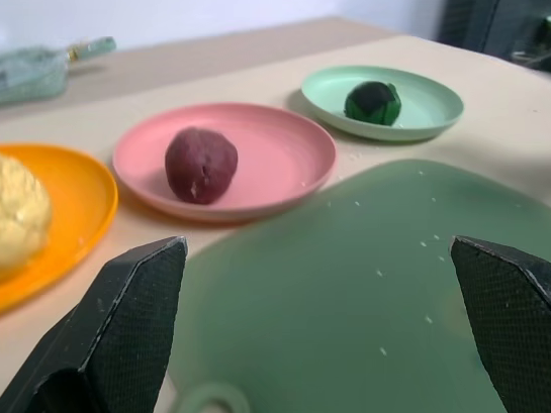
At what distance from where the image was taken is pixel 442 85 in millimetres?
519

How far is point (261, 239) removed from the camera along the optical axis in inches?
11.20

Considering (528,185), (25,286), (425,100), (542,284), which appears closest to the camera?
(542,284)

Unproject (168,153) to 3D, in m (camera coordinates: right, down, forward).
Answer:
(-0.082, -0.040, 0.307)

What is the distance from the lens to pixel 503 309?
0.254ft

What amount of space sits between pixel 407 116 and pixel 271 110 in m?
0.172

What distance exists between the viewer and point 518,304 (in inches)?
2.87

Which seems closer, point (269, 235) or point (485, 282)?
point (485, 282)

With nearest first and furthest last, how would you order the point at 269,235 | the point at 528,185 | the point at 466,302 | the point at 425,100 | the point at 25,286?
1. the point at 466,302
2. the point at 25,286
3. the point at 269,235
4. the point at 528,185
5. the point at 425,100

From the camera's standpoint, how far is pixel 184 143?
0.984ft

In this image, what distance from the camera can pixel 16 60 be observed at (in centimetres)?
54.2

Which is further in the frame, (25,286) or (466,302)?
(25,286)

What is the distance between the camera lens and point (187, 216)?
11.54 inches

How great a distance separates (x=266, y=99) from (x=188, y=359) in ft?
1.241

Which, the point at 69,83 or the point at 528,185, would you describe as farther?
the point at 69,83

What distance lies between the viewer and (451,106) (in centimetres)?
48.5

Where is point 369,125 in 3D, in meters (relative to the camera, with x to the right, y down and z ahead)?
(0.096, -0.083, 0.408)

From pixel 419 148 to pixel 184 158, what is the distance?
0.250 meters

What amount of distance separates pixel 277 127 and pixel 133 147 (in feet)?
0.482

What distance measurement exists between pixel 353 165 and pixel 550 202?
0.174 meters

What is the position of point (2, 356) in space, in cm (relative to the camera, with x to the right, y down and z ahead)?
(-14.2, 7.8, 20.5)

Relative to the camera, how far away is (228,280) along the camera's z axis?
0.825ft

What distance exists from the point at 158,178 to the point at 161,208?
46 millimetres
